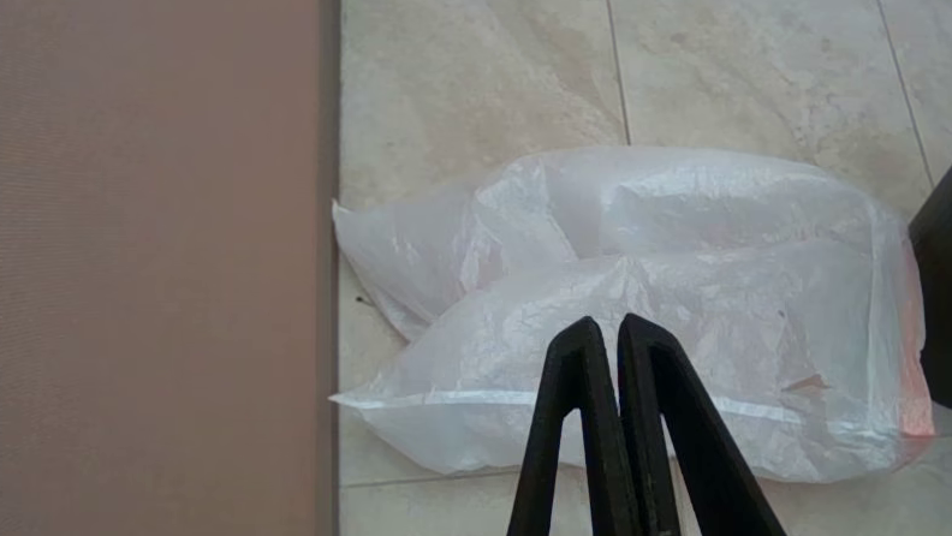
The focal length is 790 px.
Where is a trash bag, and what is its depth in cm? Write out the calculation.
Position in the image: (725, 243)
Edge pixels: (380, 306), (921, 319)
Size in pixels = sqrt((921 - 380)^2 + (319 - 306)^2) = 541 px
Real size ≈ 45.4 cm
Depth = focal length * real size / size in pixels = 790 * 45.4 / 541 = 66.3 cm
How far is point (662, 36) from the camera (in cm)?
91.2
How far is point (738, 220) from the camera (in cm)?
68.6
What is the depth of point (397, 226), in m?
0.703
